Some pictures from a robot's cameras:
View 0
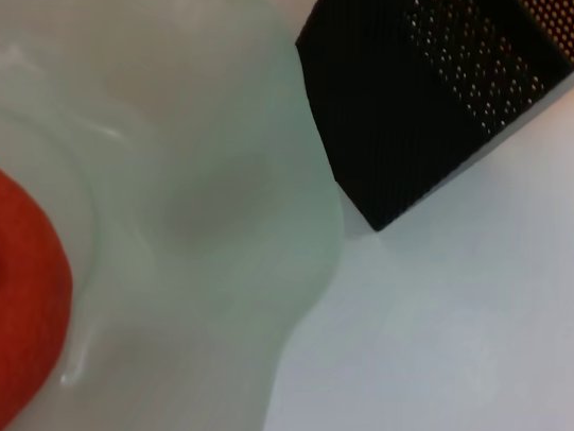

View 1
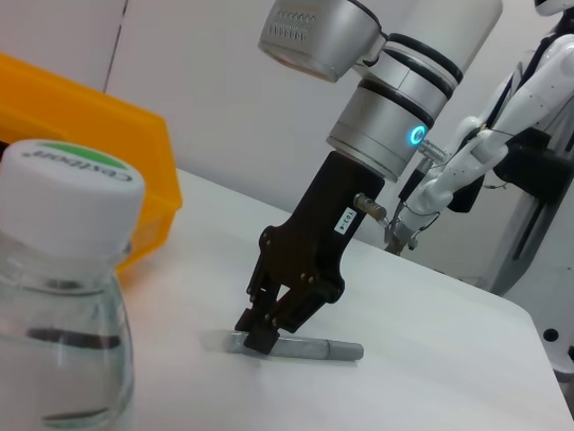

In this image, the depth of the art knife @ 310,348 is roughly 47 cm.
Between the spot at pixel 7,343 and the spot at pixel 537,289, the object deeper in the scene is the spot at pixel 537,289.
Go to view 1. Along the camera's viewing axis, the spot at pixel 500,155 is 187 cm out.
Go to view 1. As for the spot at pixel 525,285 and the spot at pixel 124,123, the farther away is the spot at pixel 525,285.
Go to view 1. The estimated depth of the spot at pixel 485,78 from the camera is 254 cm.
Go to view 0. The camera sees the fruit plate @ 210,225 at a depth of 22 cm.
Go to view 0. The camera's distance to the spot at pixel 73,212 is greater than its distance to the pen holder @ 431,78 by 3 cm.
